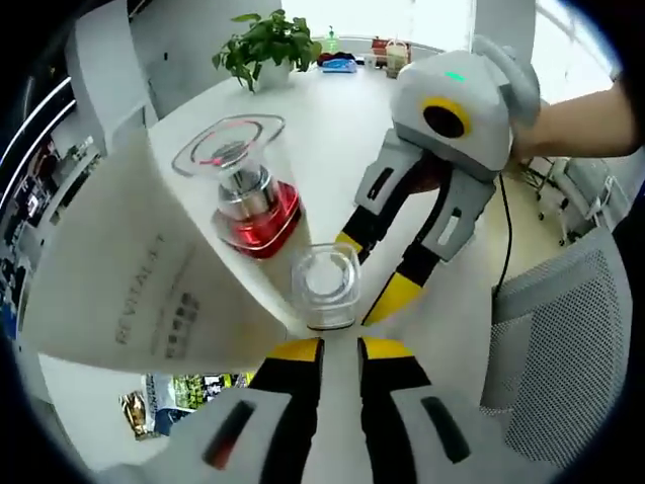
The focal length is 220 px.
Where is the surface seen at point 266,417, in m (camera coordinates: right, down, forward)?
(-0.016, 0.049, 0.044)

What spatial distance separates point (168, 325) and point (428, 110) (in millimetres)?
137

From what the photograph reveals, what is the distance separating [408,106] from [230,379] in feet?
0.81

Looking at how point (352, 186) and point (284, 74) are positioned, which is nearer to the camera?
point (352, 186)

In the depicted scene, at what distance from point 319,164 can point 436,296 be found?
24.8 centimetres

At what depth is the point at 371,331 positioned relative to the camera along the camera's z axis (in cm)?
18.0

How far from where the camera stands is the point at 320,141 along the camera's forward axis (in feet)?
1.18

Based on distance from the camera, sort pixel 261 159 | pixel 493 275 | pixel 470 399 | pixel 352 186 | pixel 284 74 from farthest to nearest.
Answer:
pixel 284 74 > pixel 352 186 > pixel 493 275 > pixel 470 399 > pixel 261 159

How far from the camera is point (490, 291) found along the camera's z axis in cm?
18.5

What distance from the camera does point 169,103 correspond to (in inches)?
81.55

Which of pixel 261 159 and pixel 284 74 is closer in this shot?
pixel 261 159

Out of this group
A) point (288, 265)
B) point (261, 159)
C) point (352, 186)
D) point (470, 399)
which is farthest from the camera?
point (352, 186)

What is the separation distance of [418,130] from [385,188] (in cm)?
4.7

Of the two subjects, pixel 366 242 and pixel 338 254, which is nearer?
pixel 338 254

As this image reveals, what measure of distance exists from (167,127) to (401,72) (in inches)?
34.96

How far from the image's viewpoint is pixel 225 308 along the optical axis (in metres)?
0.08

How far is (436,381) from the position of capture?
5.70 inches

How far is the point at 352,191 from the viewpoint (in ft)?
0.91

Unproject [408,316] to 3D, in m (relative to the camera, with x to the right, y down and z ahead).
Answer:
(0.082, 0.071, 0.184)

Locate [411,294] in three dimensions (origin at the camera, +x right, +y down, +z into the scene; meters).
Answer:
(0.056, 0.033, 0.124)

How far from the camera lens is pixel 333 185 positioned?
0.29m

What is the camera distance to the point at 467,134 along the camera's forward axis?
7.7cm
